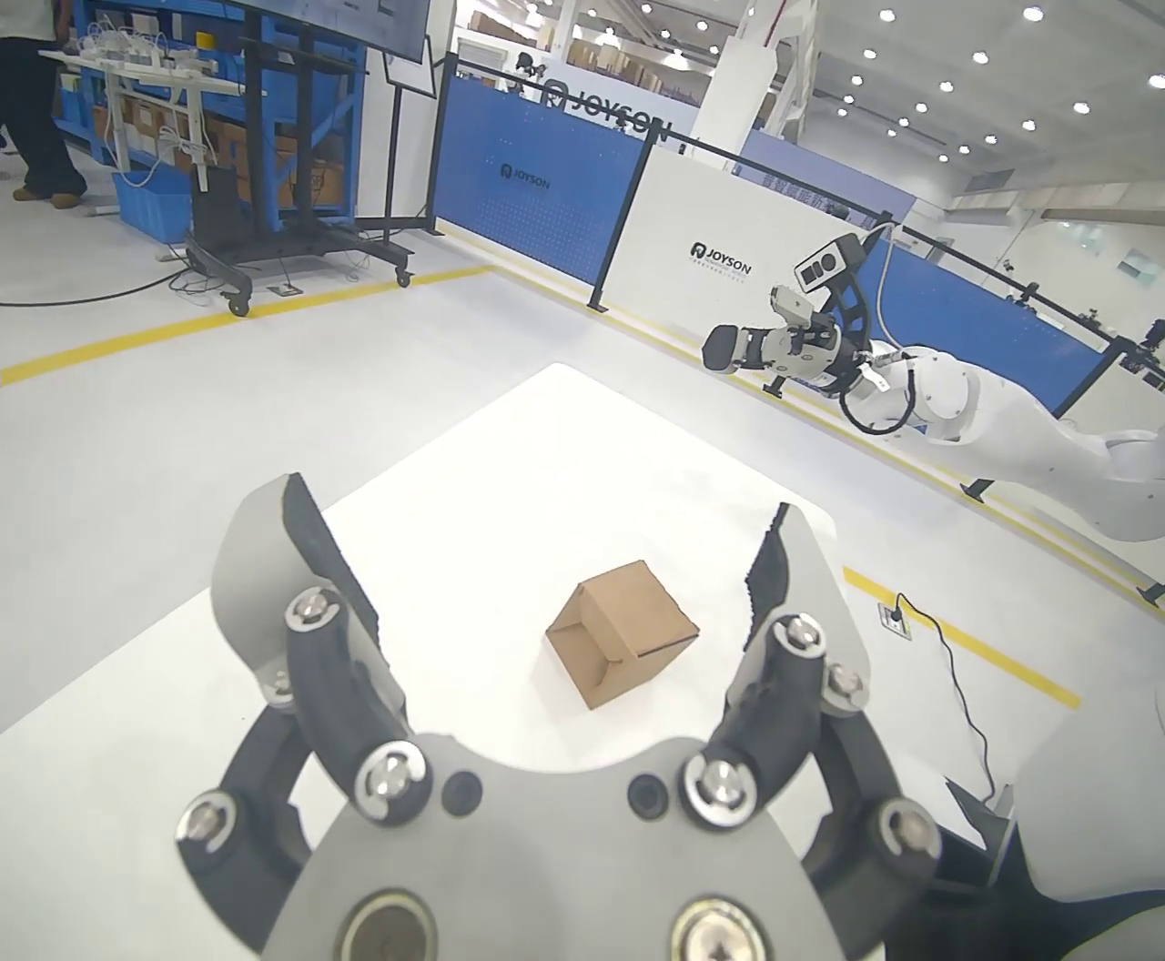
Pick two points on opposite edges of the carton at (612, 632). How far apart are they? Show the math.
Real size ≈ 11.4 cm
Edges: (562, 663), (672, 597)
Size in pixels = sqrt((672 - 562)^2 + (663 - 597)^2) = 128 px
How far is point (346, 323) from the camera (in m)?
1.970
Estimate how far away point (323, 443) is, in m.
1.363
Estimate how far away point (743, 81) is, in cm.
344.1
